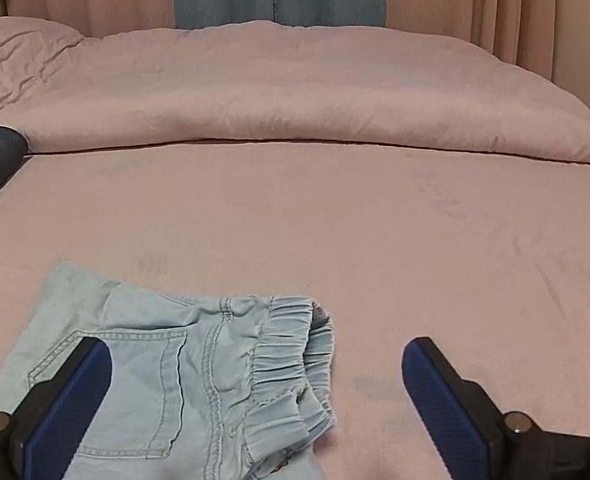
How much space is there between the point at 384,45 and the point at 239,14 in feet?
1.648

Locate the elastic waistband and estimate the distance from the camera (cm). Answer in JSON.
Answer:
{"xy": [290, 358], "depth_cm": 22.3}

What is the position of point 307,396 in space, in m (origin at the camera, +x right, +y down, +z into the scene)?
(0.008, 0.086, 0.201)

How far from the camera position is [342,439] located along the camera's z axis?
226 millimetres

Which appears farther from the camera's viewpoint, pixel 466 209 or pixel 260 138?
pixel 260 138

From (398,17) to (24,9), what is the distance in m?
1.386

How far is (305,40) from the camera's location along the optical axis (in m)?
0.926

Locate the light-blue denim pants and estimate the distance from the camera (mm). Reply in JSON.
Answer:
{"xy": [191, 402], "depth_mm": 226}

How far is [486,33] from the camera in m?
1.092

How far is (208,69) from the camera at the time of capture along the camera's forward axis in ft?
2.374

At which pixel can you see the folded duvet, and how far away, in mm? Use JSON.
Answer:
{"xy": [290, 94], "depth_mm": 573}

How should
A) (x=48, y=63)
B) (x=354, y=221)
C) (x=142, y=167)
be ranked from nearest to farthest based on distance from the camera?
(x=354, y=221)
(x=142, y=167)
(x=48, y=63)

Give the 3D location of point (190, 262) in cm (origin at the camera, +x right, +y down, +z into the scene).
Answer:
(-10.1, 2.2, 36.7)

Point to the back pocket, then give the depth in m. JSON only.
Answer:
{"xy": [129, 390], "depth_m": 0.235}

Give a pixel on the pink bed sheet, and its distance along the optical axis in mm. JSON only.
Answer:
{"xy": [480, 265], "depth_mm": 368}

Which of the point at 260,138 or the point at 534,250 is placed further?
the point at 260,138

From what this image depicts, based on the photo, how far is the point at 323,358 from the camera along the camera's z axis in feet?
0.821

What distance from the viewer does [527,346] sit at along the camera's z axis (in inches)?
11.06

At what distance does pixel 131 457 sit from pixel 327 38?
3.354ft

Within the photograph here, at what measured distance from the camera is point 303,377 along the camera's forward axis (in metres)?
0.212

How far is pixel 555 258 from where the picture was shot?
376 mm

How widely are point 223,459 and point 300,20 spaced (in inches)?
48.47
